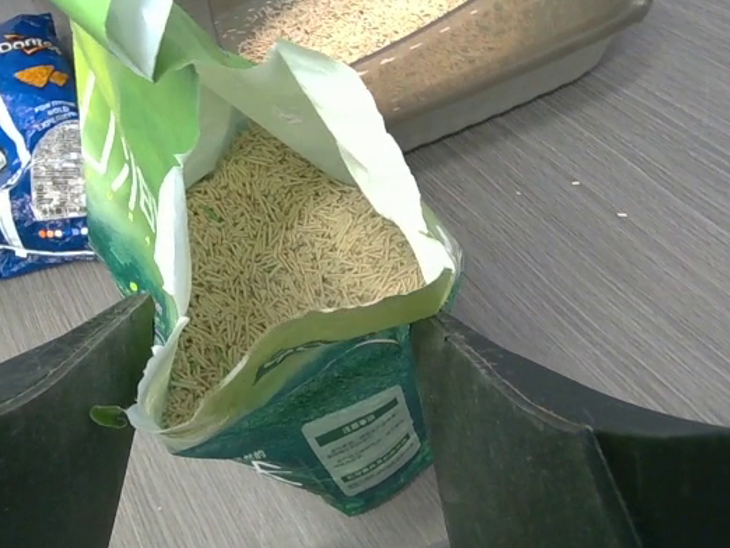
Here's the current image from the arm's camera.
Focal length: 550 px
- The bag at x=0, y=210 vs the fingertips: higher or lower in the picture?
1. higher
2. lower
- 1
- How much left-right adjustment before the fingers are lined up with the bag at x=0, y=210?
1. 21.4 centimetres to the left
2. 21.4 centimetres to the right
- 1
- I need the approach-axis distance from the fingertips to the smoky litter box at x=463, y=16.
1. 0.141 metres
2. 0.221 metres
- 2
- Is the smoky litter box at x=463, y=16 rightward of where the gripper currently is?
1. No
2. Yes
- 2
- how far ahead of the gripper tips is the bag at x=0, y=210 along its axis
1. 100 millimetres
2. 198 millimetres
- 2
